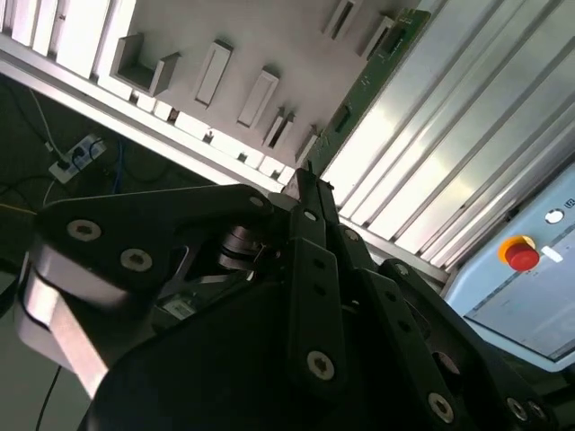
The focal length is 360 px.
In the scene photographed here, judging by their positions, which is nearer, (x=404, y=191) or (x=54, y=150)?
(x=404, y=191)

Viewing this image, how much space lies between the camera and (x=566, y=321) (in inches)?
17.23

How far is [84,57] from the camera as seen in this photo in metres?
0.327

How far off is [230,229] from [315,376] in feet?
0.185

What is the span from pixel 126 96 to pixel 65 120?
1.059 metres

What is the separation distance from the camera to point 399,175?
0.378m

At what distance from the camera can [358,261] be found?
11.6 cm

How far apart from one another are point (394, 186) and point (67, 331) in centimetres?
35.6

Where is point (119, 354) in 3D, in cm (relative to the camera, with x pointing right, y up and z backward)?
(-3.1, -2.7, -6.7)

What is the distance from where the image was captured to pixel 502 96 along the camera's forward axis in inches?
13.07

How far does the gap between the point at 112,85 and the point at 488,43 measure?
346 mm

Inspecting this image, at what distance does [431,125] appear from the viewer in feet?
1.143

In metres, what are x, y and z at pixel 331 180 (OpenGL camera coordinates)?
(0.049, 0.035, -0.384)

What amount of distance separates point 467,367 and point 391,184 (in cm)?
30.4

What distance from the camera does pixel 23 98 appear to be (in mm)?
1161

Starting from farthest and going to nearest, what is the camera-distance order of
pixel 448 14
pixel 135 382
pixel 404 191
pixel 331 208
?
pixel 404 191
pixel 448 14
pixel 331 208
pixel 135 382

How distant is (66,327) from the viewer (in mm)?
72

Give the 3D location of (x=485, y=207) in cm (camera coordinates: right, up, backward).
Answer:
(22.2, 0.5, -39.3)

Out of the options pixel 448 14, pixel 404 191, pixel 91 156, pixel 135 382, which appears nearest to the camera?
pixel 135 382

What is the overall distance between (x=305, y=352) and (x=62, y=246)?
0.051 m

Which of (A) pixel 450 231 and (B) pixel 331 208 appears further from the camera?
(A) pixel 450 231

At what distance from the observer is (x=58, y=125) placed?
47.44 inches

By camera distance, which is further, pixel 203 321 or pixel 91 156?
pixel 91 156
